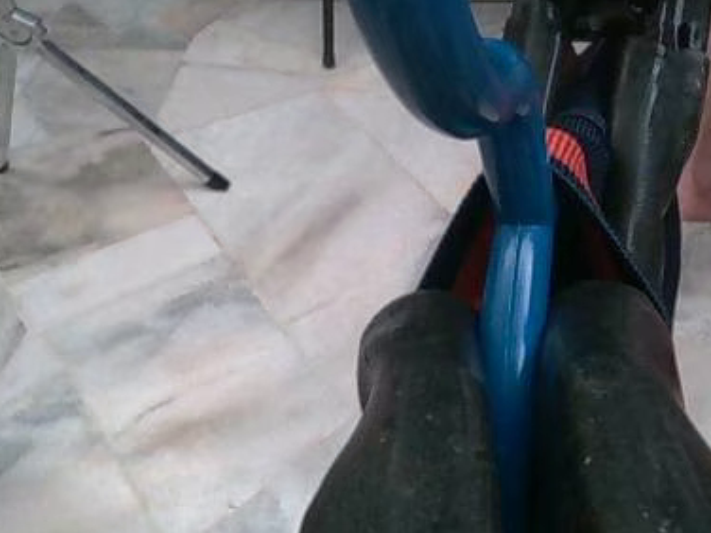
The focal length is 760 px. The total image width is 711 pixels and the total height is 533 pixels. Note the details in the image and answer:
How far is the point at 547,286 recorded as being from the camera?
0.301ft

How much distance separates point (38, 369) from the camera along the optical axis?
1103mm

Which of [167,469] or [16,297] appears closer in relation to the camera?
[167,469]

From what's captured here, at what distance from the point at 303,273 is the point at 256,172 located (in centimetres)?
24.3

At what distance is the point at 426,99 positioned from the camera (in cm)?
6.5

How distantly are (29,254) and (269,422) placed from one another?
0.53 metres

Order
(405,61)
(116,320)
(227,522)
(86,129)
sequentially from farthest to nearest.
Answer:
1. (86,129)
2. (116,320)
3. (227,522)
4. (405,61)

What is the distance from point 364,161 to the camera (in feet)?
4.15

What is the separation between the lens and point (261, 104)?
4.611ft

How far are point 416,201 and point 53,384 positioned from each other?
0.58m

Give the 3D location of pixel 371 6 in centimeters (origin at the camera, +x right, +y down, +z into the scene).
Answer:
(0.1, -2.0, 6.2)

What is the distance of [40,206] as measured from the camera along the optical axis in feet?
4.35

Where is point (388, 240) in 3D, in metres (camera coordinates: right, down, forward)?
(0.052, -0.037, 1.146)

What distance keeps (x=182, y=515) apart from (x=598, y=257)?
35.41 inches

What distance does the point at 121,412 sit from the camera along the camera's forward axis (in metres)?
1.03

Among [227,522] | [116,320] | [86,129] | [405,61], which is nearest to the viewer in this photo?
[405,61]

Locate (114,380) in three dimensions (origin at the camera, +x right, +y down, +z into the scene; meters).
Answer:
(-0.321, 0.156, 1.067)

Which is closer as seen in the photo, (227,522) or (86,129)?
(227,522)

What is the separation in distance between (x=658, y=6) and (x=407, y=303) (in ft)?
0.41

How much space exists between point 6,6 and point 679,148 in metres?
1.10

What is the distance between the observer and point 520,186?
0.08 m

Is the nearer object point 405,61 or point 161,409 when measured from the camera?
point 405,61

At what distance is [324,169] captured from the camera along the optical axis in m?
1.27
